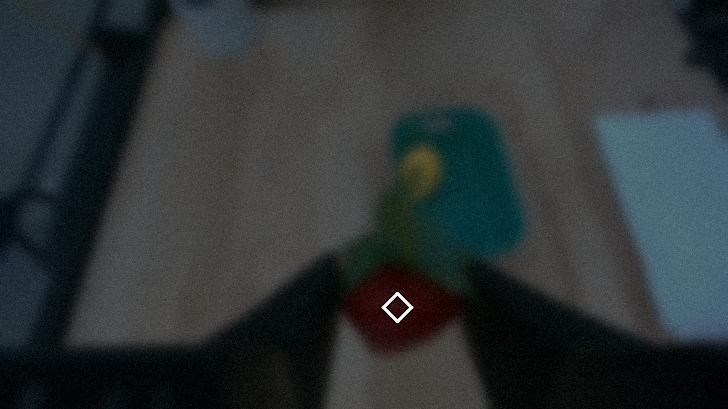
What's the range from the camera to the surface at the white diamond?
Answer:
8.1cm.
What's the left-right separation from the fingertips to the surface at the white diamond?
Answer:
Left 0.3cm.
